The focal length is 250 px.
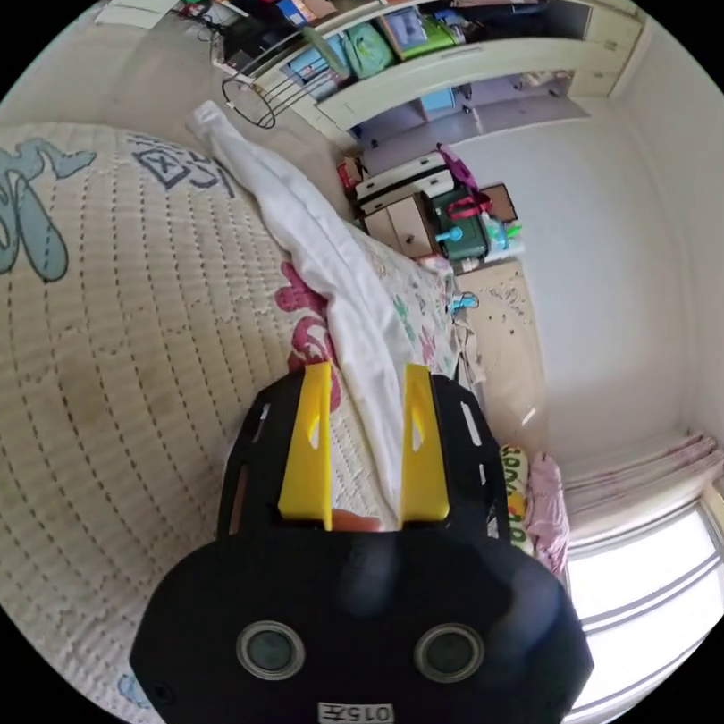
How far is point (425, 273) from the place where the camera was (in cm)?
114.1

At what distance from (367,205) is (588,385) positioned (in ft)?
9.113

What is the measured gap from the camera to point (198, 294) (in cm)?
14.4

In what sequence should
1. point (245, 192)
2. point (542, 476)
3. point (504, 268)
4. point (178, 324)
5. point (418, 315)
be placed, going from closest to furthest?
point (178, 324)
point (245, 192)
point (418, 315)
point (542, 476)
point (504, 268)

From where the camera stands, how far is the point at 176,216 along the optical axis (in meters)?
0.128

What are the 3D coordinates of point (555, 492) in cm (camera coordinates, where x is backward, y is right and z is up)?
(-140.9, 146.8, -99.5)

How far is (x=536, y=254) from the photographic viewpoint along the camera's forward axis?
74.68 inches

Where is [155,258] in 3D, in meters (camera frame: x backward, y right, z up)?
(-0.115, -0.126, 0.062)

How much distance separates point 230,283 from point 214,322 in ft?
0.117

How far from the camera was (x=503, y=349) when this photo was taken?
2.170 meters

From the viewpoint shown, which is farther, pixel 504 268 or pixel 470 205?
pixel 504 268

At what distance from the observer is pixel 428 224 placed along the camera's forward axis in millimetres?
1663

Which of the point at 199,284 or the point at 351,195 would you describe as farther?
the point at 351,195

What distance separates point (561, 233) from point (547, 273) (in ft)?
1.465

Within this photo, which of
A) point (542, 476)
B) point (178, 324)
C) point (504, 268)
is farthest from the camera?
point (504, 268)

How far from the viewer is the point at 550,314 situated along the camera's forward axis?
1.979 meters

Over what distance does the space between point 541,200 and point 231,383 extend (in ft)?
9.340

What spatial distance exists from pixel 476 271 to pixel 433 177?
923 mm

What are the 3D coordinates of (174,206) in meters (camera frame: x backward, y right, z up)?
(-0.126, -0.131, 0.108)

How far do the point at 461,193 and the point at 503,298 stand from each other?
1.017m

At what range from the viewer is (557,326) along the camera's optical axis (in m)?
1.977

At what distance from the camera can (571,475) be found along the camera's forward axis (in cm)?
193.6

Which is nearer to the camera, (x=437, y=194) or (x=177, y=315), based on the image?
(x=177, y=315)
